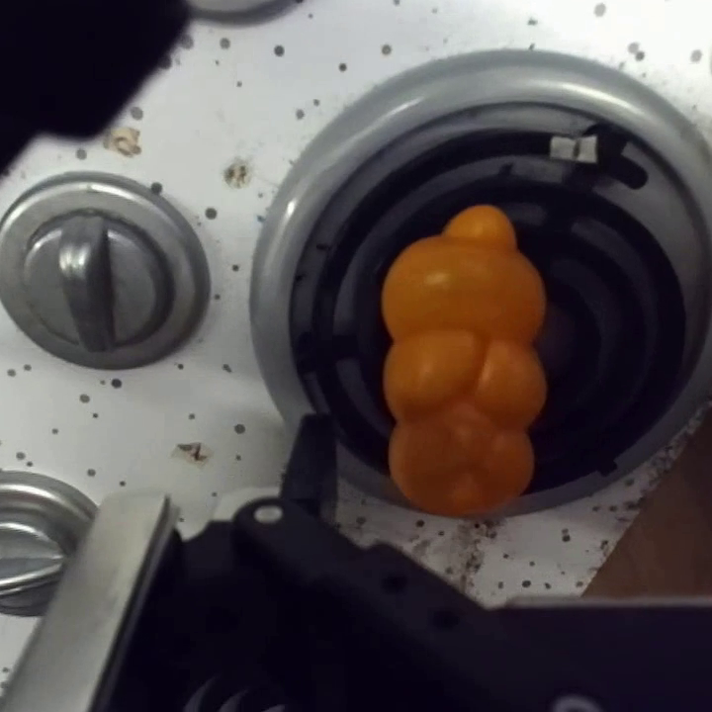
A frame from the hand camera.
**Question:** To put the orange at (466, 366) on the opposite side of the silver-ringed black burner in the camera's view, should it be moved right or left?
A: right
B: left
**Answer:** A

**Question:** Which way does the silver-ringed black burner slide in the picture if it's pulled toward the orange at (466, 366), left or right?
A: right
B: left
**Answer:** B

